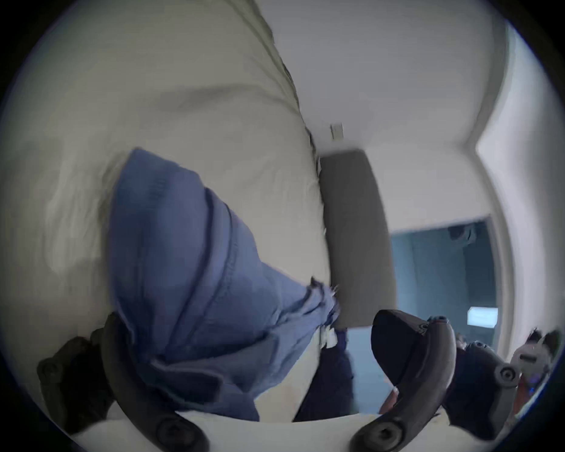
Input: Taking pixel column 335, row 326 as the reference, how far behind it is pixel column 380, row 215 in depth?
Output: approximately 0.175m
Input: Report the depth value at pixel column 353, row 116.
Output: approximately 1.152m
Input: Pixel column 396, row 217: more than 2.9m from the lens or not?
Output: no
Input: Which is closer: pixel column 344, row 291, pixel column 407, row 151?
Output: pixel column 344, row 291
Input: depth from camera for pixel column 345, row 280
Output: approximately 1.112m
Input: From pixel column 380, row 215, how far is pixel column 396, row 217?
Output: approximately 0.170m
